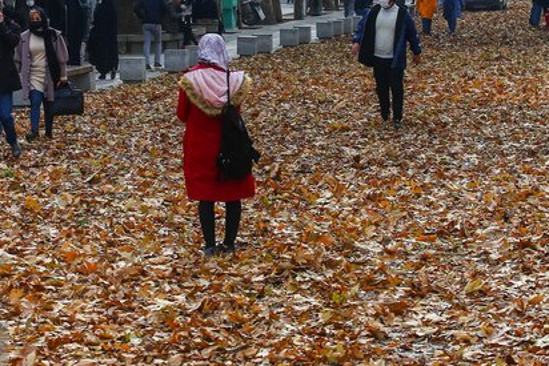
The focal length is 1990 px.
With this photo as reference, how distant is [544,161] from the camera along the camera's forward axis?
22.6m

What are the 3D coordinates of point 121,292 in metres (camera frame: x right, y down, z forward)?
(-1.05, 0.75, 13.65)

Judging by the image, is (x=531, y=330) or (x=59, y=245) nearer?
(x=531, y=330)

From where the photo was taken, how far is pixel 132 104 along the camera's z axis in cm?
3091

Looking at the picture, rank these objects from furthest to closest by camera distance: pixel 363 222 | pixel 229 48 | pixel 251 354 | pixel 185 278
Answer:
pixel 229 48
pixel 363 222
pixel 185 278
pixel 251 354

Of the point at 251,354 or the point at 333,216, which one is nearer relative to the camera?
the point at 251,354

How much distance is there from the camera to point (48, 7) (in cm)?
3544

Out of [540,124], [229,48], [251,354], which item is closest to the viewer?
[251,354]

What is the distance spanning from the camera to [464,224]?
1728cm

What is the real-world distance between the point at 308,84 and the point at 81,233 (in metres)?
19.0

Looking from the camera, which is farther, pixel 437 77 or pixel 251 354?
pixel 437 77

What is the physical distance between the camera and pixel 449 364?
37.4 feet

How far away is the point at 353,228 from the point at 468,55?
28.1 meters

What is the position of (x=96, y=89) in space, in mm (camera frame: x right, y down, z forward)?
(-3075, -1611, 34292)

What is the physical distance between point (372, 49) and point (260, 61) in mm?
17096

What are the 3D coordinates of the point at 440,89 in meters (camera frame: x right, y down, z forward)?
(2.80, -1.58, 33.70)

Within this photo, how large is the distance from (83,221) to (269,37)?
30.0 metres

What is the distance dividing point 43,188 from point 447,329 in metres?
8.04

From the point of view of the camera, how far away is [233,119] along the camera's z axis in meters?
14.7

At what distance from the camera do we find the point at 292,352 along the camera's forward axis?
1164 cm

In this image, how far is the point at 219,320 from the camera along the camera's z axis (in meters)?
12.7

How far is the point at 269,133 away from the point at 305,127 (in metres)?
0.95

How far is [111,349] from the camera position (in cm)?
1167
